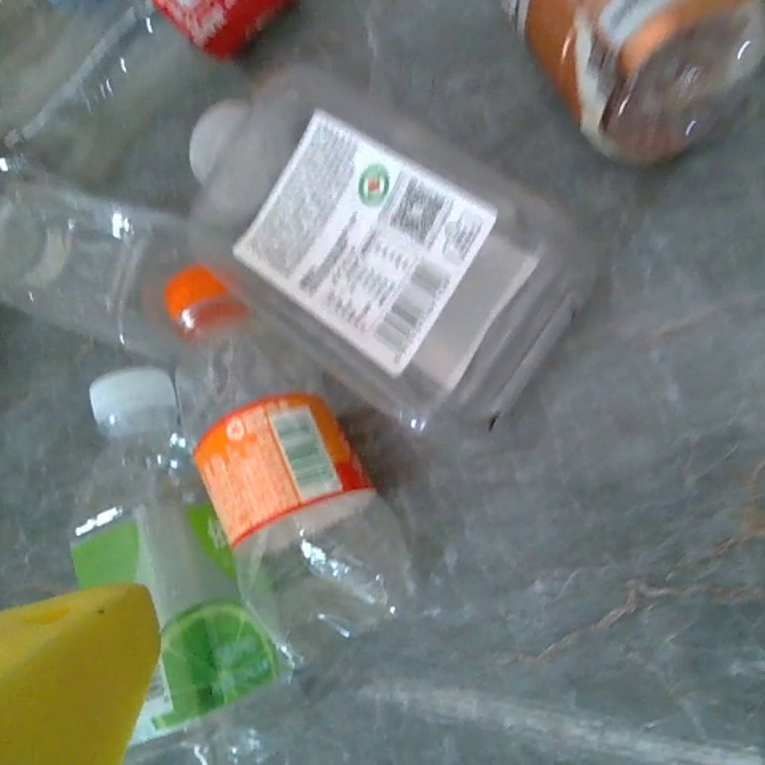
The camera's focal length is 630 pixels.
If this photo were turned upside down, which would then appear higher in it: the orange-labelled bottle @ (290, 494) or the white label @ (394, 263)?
the orange-labelled bottle
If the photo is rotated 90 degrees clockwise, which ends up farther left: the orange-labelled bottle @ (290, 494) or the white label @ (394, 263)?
the orange-labelled bottle
